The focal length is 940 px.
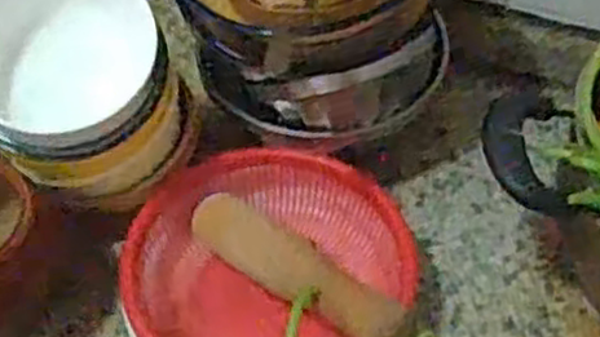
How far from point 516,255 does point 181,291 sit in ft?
0.746

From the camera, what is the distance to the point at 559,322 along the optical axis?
61.1 cm

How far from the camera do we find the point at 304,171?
2.046ft

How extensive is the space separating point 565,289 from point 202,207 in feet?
0.804

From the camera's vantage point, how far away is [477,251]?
0.644 metres

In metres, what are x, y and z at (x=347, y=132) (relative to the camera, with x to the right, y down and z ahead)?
(0.031, -0.024, 0.623)

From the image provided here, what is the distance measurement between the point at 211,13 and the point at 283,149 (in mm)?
105

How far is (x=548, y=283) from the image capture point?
24.78 inches

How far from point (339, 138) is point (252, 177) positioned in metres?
0.063

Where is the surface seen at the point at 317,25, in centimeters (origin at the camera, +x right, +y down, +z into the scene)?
(1.0, -8.7, 57.4)

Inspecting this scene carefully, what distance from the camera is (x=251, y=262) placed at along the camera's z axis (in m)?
0.579

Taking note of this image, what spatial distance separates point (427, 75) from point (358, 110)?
0.057 metres

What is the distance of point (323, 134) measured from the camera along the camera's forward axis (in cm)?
62.1

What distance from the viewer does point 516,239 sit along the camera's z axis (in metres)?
0.654

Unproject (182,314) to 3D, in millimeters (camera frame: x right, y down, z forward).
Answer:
(-75, 93, 599)

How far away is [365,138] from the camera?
0.628 m

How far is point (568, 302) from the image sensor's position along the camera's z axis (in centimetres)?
62.0
